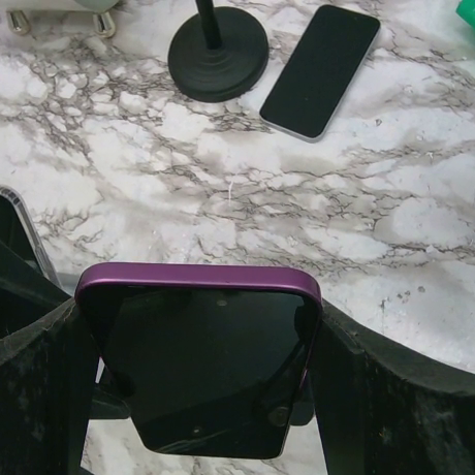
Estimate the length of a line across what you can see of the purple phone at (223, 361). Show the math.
Physical span ≈ 6.7 cm
Edges: (103, 358), (309, 364)
Span in pixels = √((309 - 103)² + (364 - 358)²) = 206 px
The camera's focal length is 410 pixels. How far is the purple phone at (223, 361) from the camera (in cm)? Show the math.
Depth = focal length · physical span / span in pixels = 410 · 6.7 / 206 = 13.3 cm
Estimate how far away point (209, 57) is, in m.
0.428
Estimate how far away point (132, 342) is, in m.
0.126
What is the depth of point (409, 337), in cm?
34.7
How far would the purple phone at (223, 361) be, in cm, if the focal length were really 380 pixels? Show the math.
Depth = focal length · physical span / span in pixels = 380 · 6.7 / 206 = 12.4 cm
